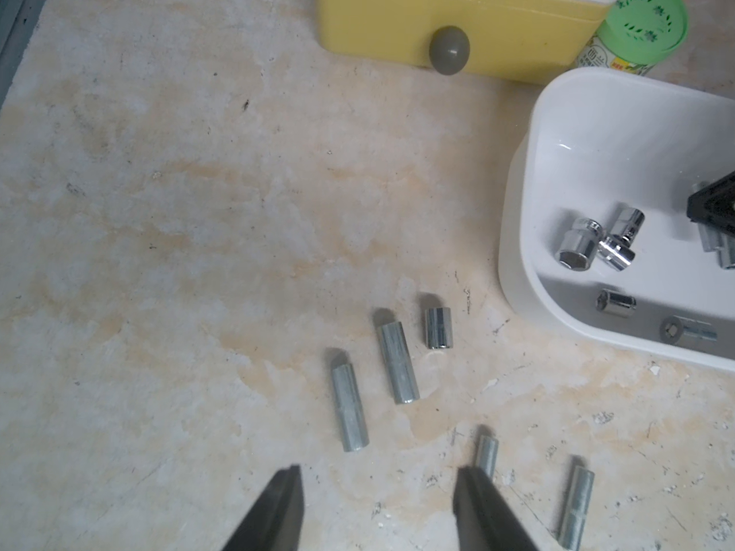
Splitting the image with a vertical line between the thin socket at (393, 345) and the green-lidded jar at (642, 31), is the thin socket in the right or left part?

left

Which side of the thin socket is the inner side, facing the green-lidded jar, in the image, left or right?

right

